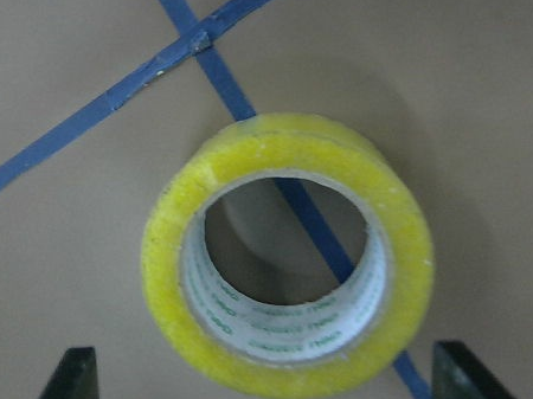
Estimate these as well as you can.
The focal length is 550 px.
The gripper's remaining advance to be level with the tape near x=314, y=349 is 66 mm.
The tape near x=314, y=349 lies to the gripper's right.
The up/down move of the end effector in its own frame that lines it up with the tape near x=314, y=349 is 30 mm down.
